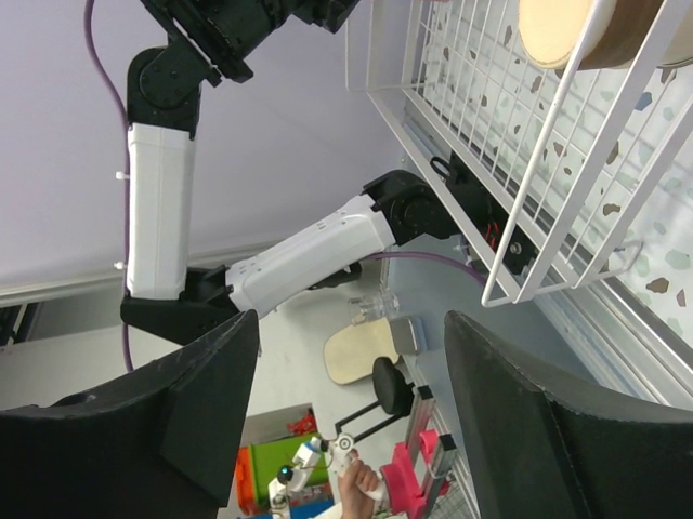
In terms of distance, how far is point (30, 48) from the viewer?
53.7cm

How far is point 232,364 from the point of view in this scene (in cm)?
11.5

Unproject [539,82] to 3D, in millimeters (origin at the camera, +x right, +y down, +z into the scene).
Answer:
(182, -180, 415)

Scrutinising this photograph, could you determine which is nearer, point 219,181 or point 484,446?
point 484,446

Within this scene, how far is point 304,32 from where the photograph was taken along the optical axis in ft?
2.013

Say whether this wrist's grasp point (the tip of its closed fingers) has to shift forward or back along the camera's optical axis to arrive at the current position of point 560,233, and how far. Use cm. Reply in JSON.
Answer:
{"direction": "forward", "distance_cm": 12.8}

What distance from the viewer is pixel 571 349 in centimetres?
43.5

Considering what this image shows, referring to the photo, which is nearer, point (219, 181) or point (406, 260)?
point (219, 181)

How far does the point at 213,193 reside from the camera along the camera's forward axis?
2.424 feet

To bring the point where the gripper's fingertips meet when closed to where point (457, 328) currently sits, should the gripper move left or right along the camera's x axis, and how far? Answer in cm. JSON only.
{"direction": "right", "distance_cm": 3.2}

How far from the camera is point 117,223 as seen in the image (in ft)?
2.377

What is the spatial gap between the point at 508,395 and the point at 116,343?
3076mm

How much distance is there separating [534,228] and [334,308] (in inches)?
102.66

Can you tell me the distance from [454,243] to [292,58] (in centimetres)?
36.8

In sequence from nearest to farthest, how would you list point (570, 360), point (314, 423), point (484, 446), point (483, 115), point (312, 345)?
1. point (484, 446)
2. point (570, 360)
3. point (483, 115)
4. point (314, 423)
5. point (312, 345)

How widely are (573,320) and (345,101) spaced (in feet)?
1.593

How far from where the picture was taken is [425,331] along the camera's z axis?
32.81 inches

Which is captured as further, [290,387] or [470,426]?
[290,387]

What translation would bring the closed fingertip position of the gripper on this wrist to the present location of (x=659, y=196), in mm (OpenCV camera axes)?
(229, -70, 164)

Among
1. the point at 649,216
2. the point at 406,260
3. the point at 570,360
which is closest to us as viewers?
the point at 649,216

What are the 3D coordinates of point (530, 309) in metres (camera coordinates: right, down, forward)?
(0.203, 0.051, 0.493)

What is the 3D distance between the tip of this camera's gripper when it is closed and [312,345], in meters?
2.646

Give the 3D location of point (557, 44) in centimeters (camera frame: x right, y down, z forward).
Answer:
(10.2, -11.2, 21.4)

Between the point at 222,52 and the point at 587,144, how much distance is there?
0.328 m

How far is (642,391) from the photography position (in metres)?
0.356

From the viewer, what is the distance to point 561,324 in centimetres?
44.2
